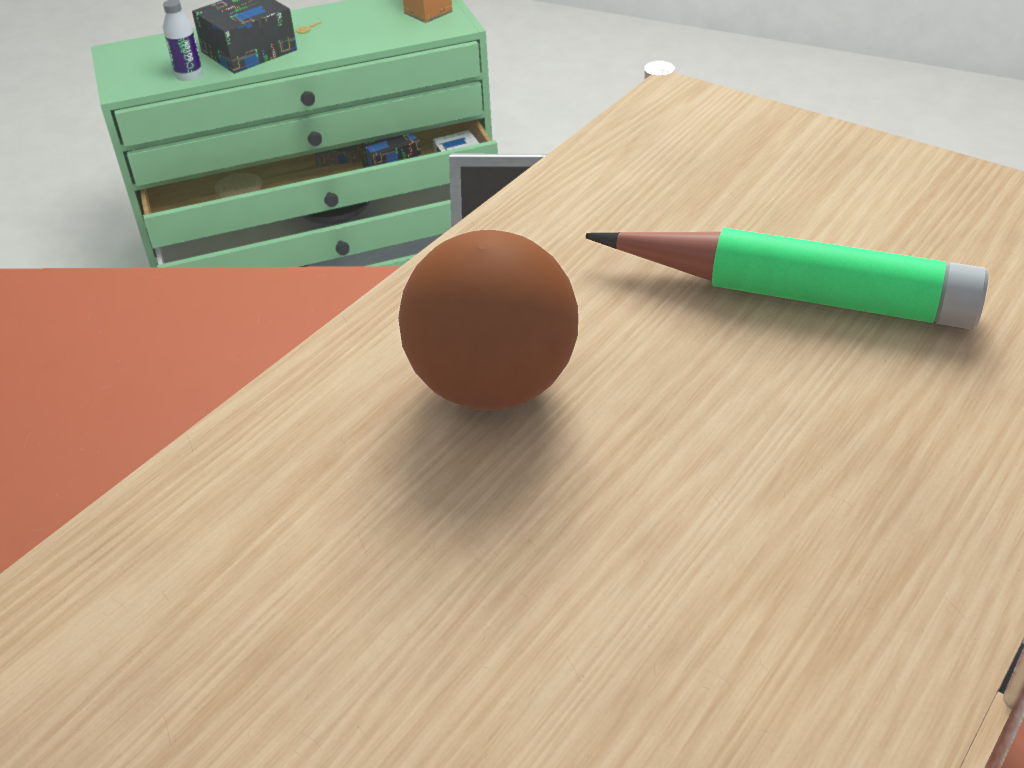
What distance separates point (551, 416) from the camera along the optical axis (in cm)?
28.2

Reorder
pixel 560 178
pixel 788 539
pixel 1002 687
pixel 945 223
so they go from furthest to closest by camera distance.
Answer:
pixel 1002 687, pixel 560 178, pixel 945 223, pixel 788 539

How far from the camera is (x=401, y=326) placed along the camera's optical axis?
27.0 cm

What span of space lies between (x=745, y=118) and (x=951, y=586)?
0.195 meters

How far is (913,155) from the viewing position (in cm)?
36.3

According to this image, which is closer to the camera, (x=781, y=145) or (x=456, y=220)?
(x=781, y=145)

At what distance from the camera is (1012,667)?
708mm

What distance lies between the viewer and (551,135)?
108.75 inches

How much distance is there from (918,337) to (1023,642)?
1.572 feet

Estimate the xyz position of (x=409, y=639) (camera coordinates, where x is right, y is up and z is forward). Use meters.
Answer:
(-0.021, -0.052, 0.235)

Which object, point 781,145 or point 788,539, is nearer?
point 788,539

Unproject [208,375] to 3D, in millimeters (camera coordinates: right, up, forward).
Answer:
(-271, 8, 1037)

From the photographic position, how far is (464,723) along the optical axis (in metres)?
0.220

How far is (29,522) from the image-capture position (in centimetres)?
91.4

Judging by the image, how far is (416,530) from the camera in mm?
256

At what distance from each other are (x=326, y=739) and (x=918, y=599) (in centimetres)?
12.2

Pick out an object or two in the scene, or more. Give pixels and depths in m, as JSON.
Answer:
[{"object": "ball", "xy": [488, 320], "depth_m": 0.255}]

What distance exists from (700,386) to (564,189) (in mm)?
97
